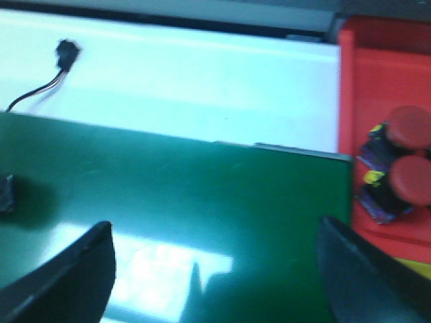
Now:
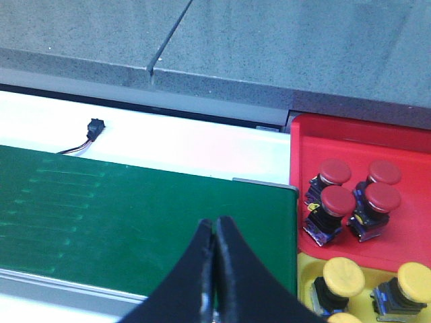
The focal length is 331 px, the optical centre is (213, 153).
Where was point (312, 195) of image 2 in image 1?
[372, 153]
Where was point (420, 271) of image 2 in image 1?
out of view
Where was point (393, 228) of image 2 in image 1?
out of view
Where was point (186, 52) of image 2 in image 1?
out of view
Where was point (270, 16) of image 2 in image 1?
out of view
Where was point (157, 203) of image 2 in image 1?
[147, 191]
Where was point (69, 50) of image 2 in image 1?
out of view
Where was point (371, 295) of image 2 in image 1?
out of view
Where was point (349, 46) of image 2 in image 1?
out of view
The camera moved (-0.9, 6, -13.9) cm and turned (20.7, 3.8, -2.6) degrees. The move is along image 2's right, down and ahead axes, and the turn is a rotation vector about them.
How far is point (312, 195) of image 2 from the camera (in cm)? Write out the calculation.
Same point in image 1: (372, 153)
Lens distortion: small
Without the rotation = (372, 153) rotated by (-20.7, -3.8, 2.6) degrees = (353, 283)
Shift in y = 283 - 195 = 88 px
Pixels from centre = 283 - 153 = 130 px
Depth = (focal length * move down - pixels from centre * move ahead) / shift = (331 * 6 - 130 * (-13.9)) / 88 = (1986 - (-1807)) / 88 = 3793 / 88 = 43.1 cm
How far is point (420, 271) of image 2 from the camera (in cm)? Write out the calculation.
Same point in image 1: out of view, so can't triangulate
Estimated depth ≈ 31.4 cm
